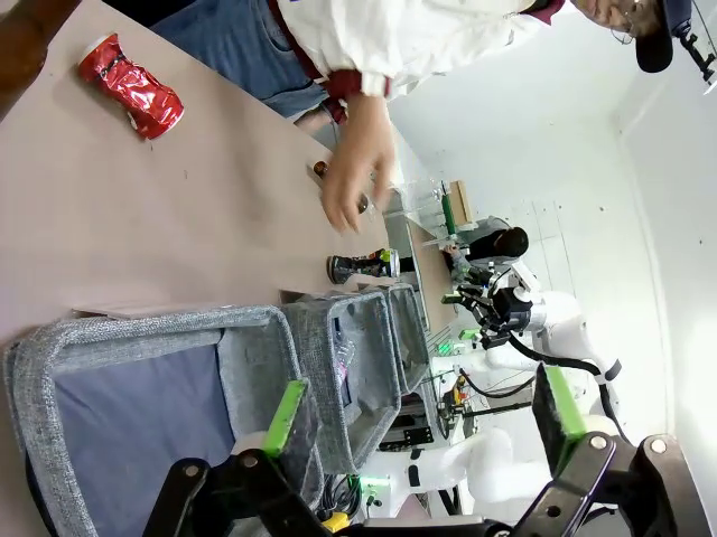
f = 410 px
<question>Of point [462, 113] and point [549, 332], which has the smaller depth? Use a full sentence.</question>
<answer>Out of point [462, 113] and point [549, 332], closest to the camera is point [549, 332].</answer>
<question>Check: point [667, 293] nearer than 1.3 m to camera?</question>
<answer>no</answer>
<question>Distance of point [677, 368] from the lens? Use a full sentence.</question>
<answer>Point [677, 368] has a depth from the camera of 2.55 m.</answer>
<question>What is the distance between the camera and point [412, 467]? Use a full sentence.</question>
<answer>Along the camera's viewing axis, point [412, 467] is 0.92 m out.</answer>
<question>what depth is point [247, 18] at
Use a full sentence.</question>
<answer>Point [247, 18] is at a depth of 0.55 m.</answer>
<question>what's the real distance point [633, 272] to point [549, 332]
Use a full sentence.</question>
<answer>The distance separating point [633, 272] and point [549, 332] is roughly 2.85 m.</answer>
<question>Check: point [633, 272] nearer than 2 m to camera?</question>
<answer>no</answer>
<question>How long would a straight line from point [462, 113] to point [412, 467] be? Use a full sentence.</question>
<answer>The 3D distance between point [462, 113] and point [412, 467] comes to 2.89 m.</answer>
